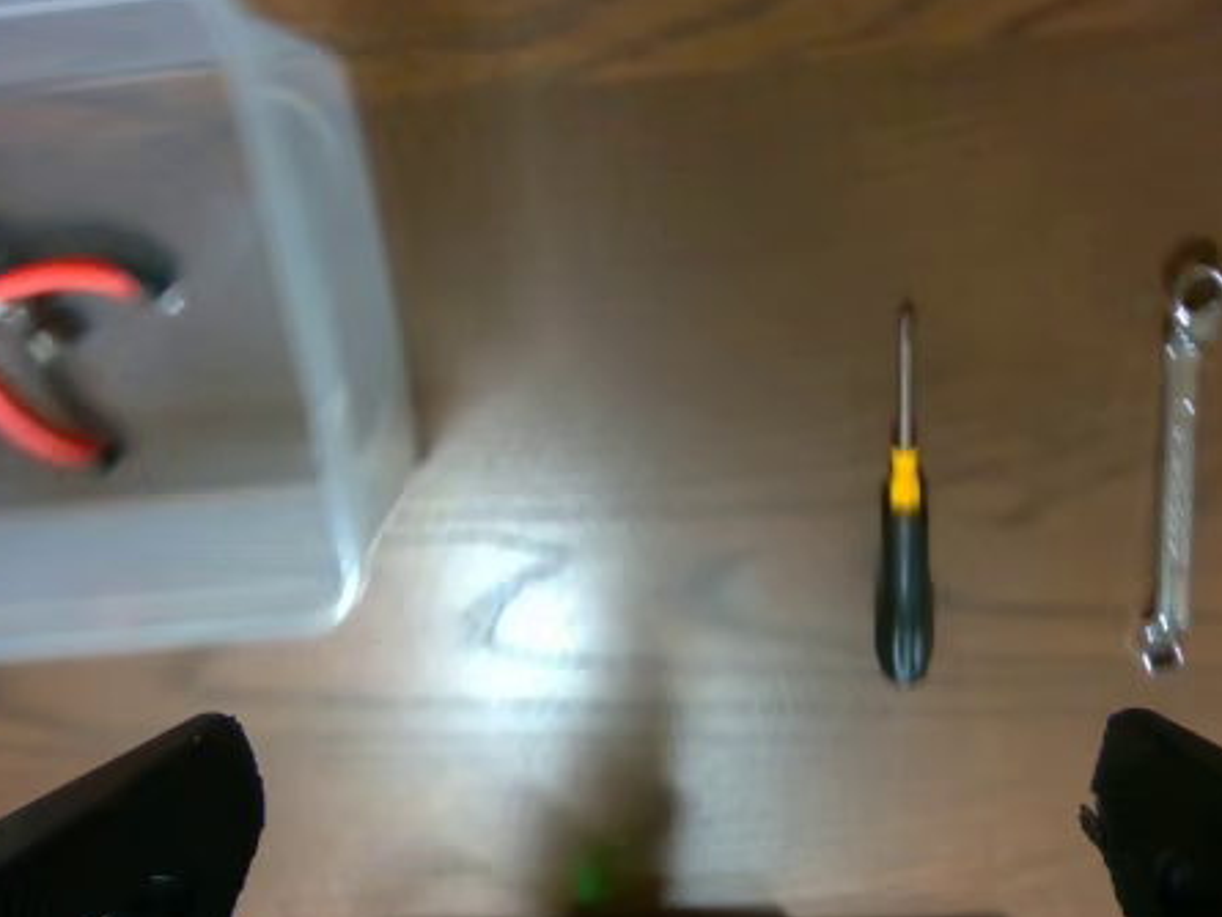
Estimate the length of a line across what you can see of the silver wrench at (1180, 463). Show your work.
Physical size ≈ 16.5 cm
Edges: (1157, 672), (1203, 265)
Size in pixels = √((1203 - 1157)² + (672 - 265)²) = 410 px
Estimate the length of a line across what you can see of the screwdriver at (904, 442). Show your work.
Physical size ≈ 15.1 cm
Edges: (904, 306), (904, 687)
Size in pixels = 687 - 306 = 381 px
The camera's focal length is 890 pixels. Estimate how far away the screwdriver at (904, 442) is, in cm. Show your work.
Depth = focal length × physical size / size in pixels = 890 × 15.1 / 381 = 35.3 cm
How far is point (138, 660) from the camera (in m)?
0.40
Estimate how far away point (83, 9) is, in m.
0.27
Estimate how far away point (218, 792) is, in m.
0.09
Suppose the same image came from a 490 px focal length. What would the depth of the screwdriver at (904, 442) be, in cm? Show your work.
Depth = focal length × physical size / size in pixels = 490 × 15.1 / 381 = 19.4 cm
